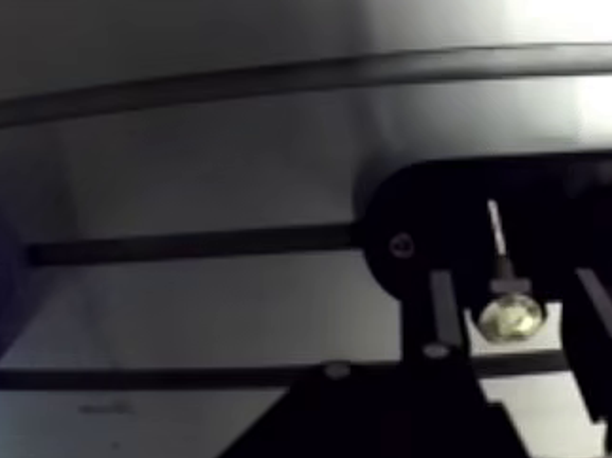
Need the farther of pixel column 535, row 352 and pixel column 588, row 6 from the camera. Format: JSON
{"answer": "pixel column 535, row 352"}
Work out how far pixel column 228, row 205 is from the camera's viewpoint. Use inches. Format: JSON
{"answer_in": 8.8}
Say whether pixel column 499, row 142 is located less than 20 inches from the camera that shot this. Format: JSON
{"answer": true}
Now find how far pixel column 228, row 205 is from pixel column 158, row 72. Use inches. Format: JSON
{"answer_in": 1.8}
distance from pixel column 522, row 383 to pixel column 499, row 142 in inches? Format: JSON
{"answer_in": 3.3}
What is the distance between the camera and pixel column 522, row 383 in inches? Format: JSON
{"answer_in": 9.2}
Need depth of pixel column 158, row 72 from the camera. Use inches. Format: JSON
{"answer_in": 8.3}
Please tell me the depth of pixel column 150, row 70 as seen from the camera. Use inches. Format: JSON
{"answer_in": 8.3}
